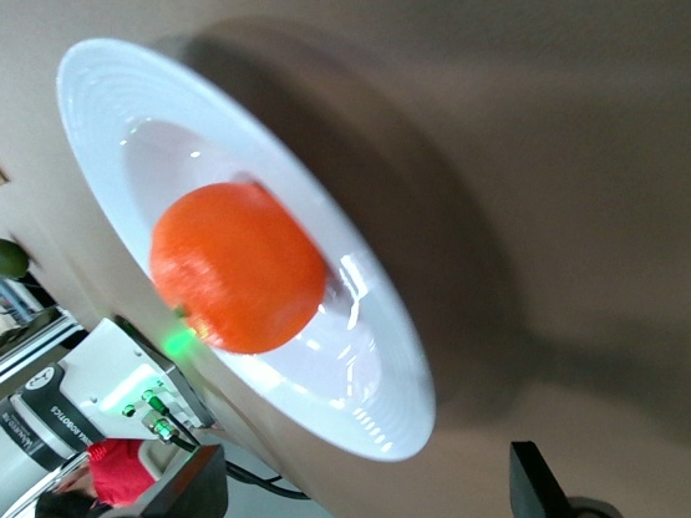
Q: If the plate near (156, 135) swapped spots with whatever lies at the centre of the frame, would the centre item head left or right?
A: left
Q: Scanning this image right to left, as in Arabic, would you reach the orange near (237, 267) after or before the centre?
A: after
